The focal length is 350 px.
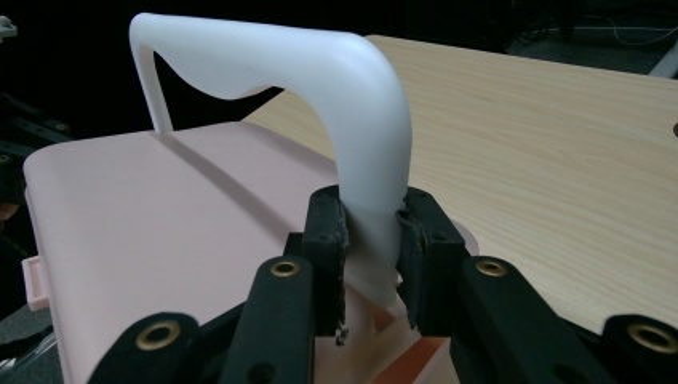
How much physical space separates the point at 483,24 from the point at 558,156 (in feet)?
4.512

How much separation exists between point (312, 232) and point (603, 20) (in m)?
2.145

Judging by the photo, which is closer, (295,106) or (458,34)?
(295,106)

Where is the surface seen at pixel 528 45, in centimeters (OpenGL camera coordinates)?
(91.0, 69.9, -165.3)

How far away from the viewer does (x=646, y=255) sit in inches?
10.95

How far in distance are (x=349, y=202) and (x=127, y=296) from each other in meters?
0.084

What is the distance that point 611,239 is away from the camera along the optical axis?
0.294 metres

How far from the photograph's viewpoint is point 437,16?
1522 mm

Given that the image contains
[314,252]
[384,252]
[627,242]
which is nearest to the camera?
[314,252]

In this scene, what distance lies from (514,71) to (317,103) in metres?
0.505

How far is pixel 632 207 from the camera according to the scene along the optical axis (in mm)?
308

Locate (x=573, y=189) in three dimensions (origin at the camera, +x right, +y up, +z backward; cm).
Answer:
(22.9, 0.2, -33.7)

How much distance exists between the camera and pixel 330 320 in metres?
0.079

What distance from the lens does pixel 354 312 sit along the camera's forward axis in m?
0.111

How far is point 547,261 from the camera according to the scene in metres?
0.295

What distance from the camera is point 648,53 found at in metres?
1.379

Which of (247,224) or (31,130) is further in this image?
(31,130)

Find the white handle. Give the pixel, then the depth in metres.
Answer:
(352, 112), 0.080 metres

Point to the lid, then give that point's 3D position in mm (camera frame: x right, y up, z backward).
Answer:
[160,216], at (-88, -13, -171)
